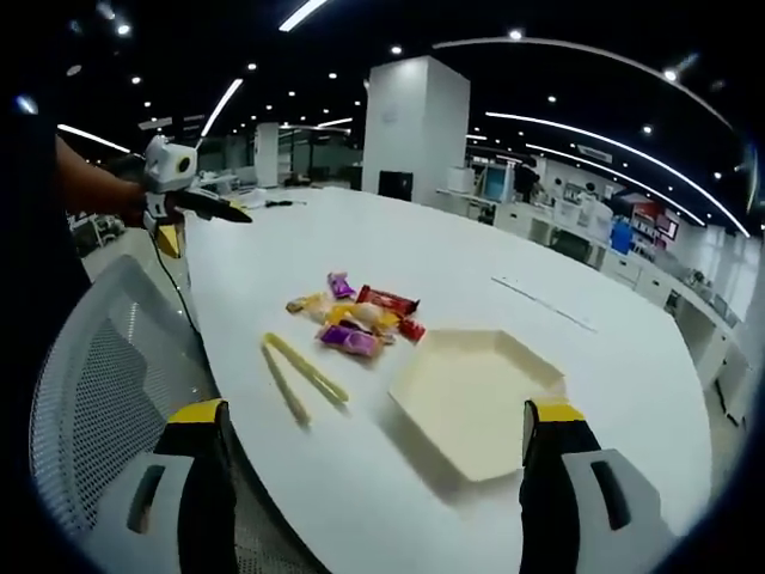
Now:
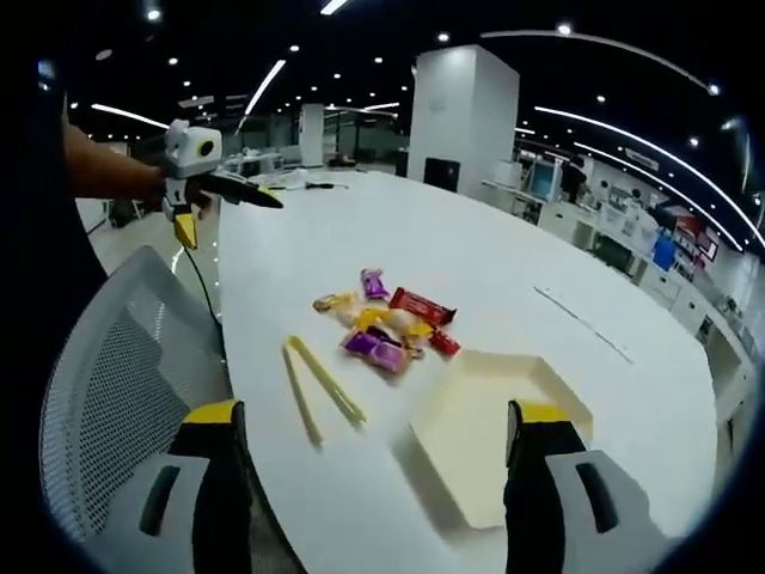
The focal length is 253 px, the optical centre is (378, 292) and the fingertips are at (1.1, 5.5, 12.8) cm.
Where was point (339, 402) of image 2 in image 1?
[321, 387]
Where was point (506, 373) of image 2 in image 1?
[472, 348]
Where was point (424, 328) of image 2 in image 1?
[392, 318]
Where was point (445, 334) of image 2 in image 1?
[412, 320]
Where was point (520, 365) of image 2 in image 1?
[484, 339]
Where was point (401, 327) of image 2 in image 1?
[370, 318]
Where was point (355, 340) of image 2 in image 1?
[329, 332]
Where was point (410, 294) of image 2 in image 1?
[375, 291]
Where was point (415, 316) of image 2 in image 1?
[382, 308]
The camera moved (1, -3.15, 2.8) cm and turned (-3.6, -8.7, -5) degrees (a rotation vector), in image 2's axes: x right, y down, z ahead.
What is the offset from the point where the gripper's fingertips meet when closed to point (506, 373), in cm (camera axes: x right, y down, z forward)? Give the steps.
Same point in image 1: (472, 348)
Lens distortion: too large to triangulate
Depth by eye ≈ 27.2 cm
Right of the camera ≈ 15.8 cm
Down from the camera ≈ 10.0 cm
From the fingertips = (right, down, depth) - fingertips = (15.8, 10.0, 27.2) - (1.1, 5.5, 12.8) = (14.7, 4.5, 14.4) cm
If I closed now, would that point be between the fingertips? no
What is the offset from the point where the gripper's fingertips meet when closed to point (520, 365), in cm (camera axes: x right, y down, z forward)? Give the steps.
Same point in image 1: (484, 339)
Lens distortion: too large to triangulate
Depth by eye ≈ 27.0 cm
Right of the camera ≈ 17.7 cm
Down from the camera ≈ 9.0 cm
From the fingertips = (right, down, depth) - fingertips = (17.7, 9.0, 27.0) - (1.1, 5.5, 12.8) = (16.6, 3.5, 14.2) cm
If I closed now, would that point be between the fingertips? no
